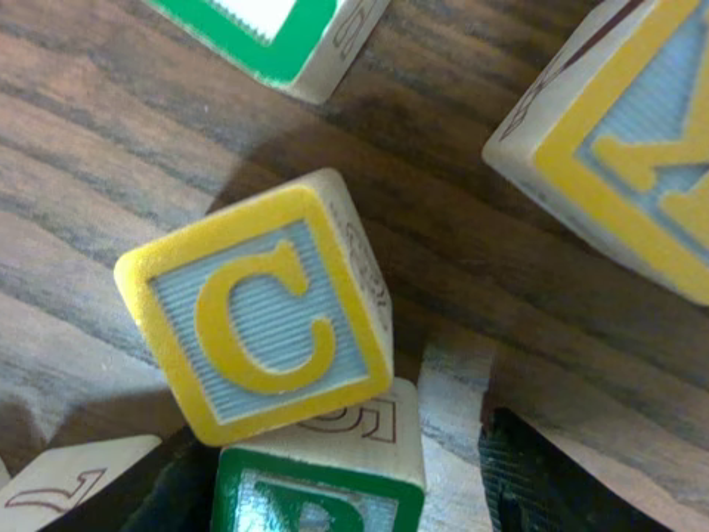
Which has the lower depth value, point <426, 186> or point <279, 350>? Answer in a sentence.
Comparing how far point <426, 186> and point <279, 350> are from the camera, the nearer is point <279, 350>.
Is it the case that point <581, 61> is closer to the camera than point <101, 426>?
Yes.
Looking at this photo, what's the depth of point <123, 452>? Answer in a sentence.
Point <123, 452> lies at roughly 0.098 m from the camera.
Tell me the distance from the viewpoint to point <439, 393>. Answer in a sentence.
From the lens, point <439, 393> is about 0.096 m away.
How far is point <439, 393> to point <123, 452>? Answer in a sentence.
Point <123, 452> lies at a distance from point <439, 393> of about 0.066 m.
